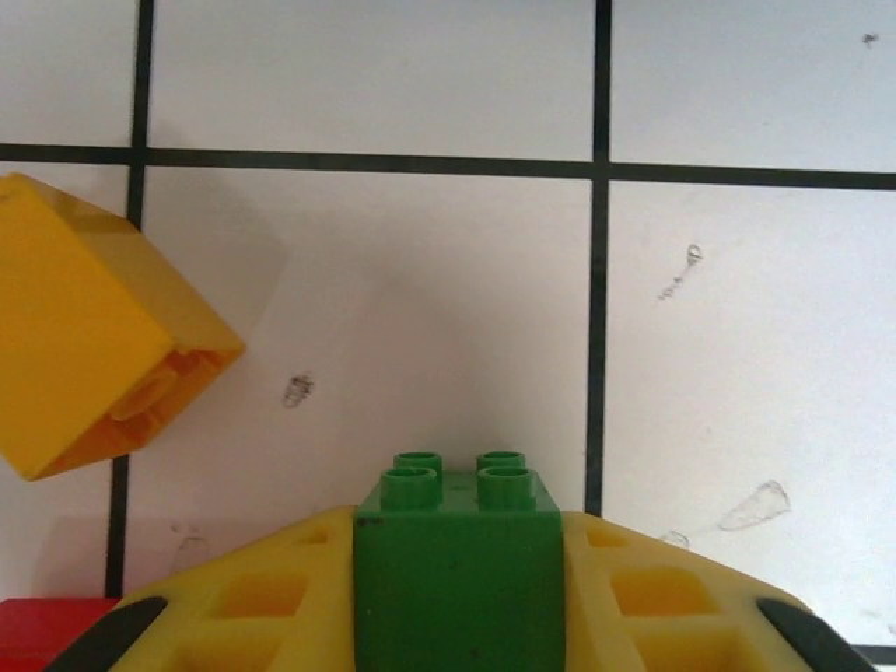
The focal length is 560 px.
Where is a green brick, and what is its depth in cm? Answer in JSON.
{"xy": [457, 559], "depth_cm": 7.7}
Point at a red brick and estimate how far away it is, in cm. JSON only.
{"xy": [49, 623], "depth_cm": 10.7}
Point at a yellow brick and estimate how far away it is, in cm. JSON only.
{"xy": [98, 345], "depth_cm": 8.5}
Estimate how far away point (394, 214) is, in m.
0.12
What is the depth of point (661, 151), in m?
0.12
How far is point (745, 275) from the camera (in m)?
0.12
